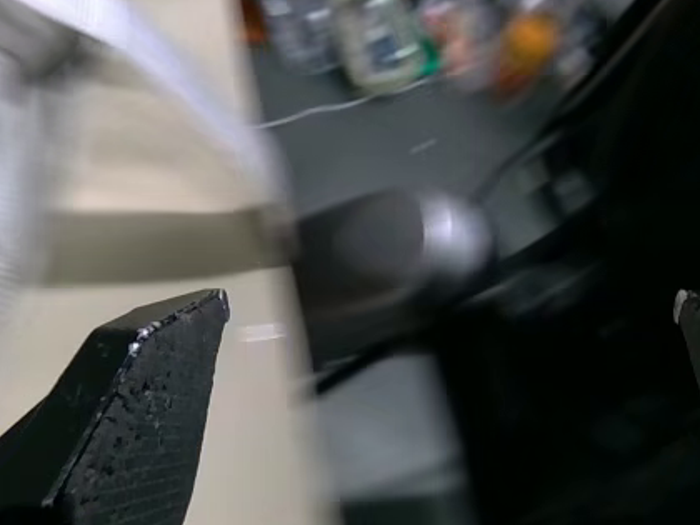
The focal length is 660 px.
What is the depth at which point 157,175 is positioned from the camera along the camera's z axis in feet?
0.678

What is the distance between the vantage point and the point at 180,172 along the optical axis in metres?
0.211

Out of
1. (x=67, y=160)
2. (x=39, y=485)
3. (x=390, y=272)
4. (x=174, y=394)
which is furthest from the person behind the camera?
(x=390, y=272)

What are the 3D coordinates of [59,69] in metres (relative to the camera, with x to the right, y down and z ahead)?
(-0.089, -0.059, 0.206)

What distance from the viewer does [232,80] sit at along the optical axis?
0.246m

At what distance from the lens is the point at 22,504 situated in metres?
0.058

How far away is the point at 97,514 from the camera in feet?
0.210

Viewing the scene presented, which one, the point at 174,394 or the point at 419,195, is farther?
the point at 419,195

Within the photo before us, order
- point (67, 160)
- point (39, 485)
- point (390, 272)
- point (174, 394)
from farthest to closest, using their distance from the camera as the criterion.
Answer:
point (390, 272), point (67, 160), point (174, 394), point (39, 485)

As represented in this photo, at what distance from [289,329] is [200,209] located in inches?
1.86

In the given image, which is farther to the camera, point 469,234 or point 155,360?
point 469,234

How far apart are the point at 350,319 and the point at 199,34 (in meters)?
0.200

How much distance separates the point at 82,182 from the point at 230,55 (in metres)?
0.089

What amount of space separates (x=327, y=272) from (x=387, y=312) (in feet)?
0.144

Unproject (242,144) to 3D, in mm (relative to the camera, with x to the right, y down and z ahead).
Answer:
(-36, -41, 228)

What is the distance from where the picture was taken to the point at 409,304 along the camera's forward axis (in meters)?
0.394

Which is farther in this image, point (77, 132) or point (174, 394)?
point (77, 132)

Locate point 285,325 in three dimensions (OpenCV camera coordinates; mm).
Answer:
(-18, 19, 195)

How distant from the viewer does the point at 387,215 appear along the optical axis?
15.73 inches

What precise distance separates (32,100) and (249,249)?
0.075 m

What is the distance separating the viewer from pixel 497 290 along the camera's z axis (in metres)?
0.372

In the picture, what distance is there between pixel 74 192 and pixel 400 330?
26.3 cm

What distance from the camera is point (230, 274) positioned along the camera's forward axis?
0.198 metres
